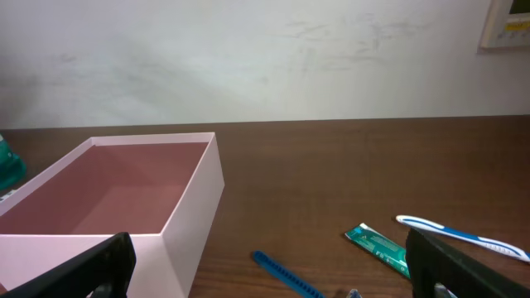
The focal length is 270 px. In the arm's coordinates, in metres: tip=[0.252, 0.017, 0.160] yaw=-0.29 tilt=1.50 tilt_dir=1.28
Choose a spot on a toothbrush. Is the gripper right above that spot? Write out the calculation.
Toothbrush: pixel (501, 247)
Going straight down, the gripper lands: below the picture
Error right in the picture ≈ 0.235 m
Error up in the picture ≈ 0.128 m
Picture right, in the arm's axes = (cos(yaw), sin(yaw)) = (cos(-0.29), sin(-0.29)) = (0.958, -0.286)
Picture up, in the arm's axes = (-sin(yaw), cos(yaw)) = (0.286, 0.958)
Move = error right · picture right + error up · picture up = 0.235 · (0.958, -0.286) + 0.128 · (0.286, 0.958) = (0.262, 0.055) m
New position = tip + move = (0.252, 0.017) + (0.262, 0.055) = (0.514, 0.072) m
Length of the move = √(0.262² + 0.055²) = 0.268 m
Lined up (within 0.02 m)? 0.268 ≥ 0.02, so no
